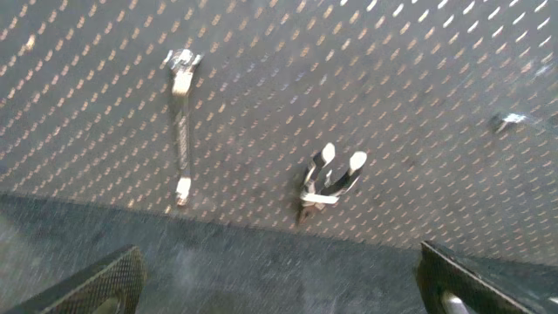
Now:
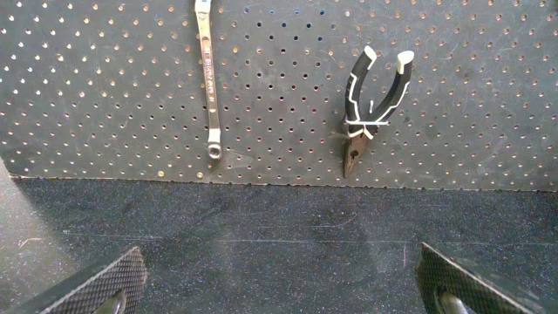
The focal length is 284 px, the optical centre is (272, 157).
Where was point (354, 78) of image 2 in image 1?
[313, 166]
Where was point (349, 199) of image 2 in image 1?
[298, 247]
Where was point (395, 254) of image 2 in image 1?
[323, 310]
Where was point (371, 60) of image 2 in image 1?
[326, 161]
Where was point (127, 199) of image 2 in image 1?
[97, 227]
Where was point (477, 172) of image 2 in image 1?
[409, 234]
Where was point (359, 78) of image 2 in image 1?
[318, 167]
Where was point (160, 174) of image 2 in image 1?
[129, 205]
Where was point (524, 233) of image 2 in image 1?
hidden
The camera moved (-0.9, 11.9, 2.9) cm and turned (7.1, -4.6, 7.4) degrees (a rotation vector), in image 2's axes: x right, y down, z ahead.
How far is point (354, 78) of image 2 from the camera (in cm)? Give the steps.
Match in image 1: (313, 166)
Lens distortion: small
Corrected for the turn = (313, 166) rotated by (-7.1, 4.6, -7.4) degrees = (340, 195)
Parallax in y = 195 - 78 = 117 px
Pixels from centre = 195 - 157 = 38 px
Depth = (focal length · move down - pixels from centre · move ahead) / parallax = (284 · 11.9 - 38 · 2.9) / 117 = (3379.6 - 110.2) / 117 = 3269.4 / 117 = 27.9 cm
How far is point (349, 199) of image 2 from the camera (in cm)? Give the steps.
Match in image 1: (298, 247)
Lens distortion: small
Corrected for the turn = (298, 247) rotated by (-7.1, 4.6, -7.4) degrees = (338, 283)
Parallax in y = 283 - 199 = 84 px
Pixels from centre = 283 - 157 = 126 px
Depth = (focal length · move down - pixels from centre · move ahead) / parallax = (284 · 11.9 - 126 · 2.9) / 84 = (3379.6 - 365.4) / 84 = 3014.2 / 84 = 35.9 cm
